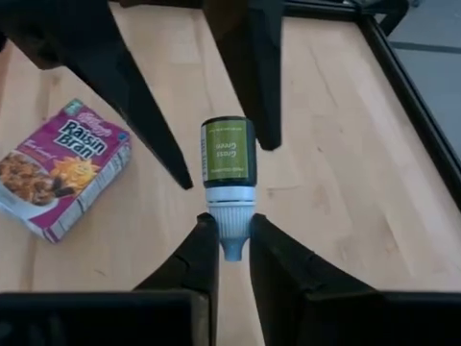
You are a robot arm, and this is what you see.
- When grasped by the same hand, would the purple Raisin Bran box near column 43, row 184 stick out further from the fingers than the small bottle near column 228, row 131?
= yes
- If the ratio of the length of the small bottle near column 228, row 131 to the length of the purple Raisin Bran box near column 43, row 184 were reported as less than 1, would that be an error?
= no
